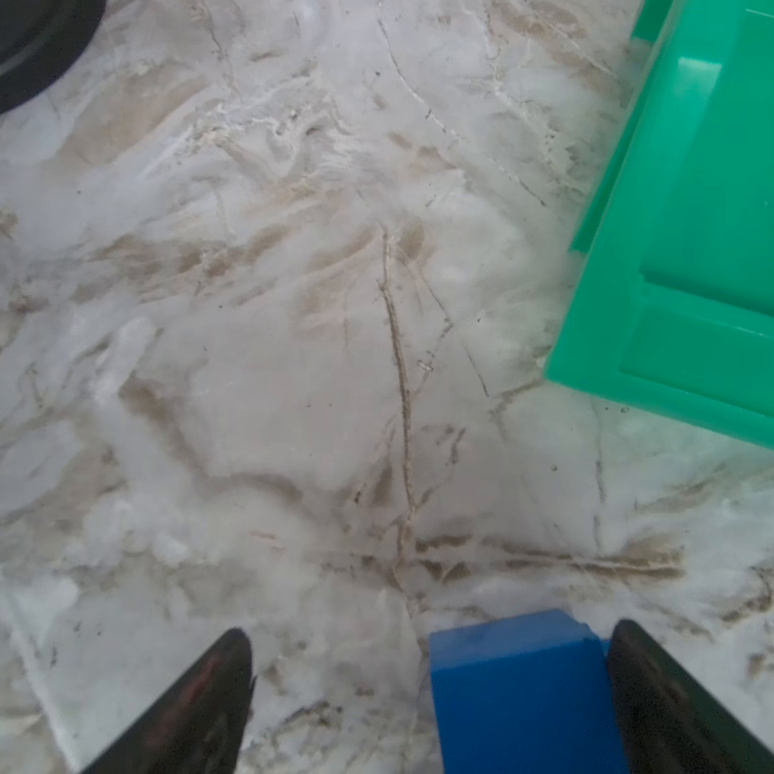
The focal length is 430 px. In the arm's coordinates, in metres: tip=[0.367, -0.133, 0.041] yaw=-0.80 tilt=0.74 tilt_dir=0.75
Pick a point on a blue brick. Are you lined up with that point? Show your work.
Blue brick: pixel (520, 690)
Spot straight below the gripper: (427, 621)
Gap right in the image: about 0.019 m
Gap up in the image: about -0.006 m
Image right, in the arm's axes = (cos(yaw), sin(yaw)) = (cos(-0.80), sin(-0.80)) = (0.697, -0.717)
Image up, in the arm's axes = (-sin(yaw), cos(yaw)) = (0.717, 0.697)
Move = gap right * image right + gap up * image up = 0.019 * (0.697, -0.717) + (-0.006) * (0.717, 0.697) = (0.009, -0.018) m
New position = tip + move = (0.367, -0.133) + (0.009, -0.018) = (0.376, -0.151) m
Length of the move = sqrt(0.009^2 + (-0.018)^2) = 0.02012 m
Lined up (within 0.02 m)? 0.02012 >= 0.02, so no
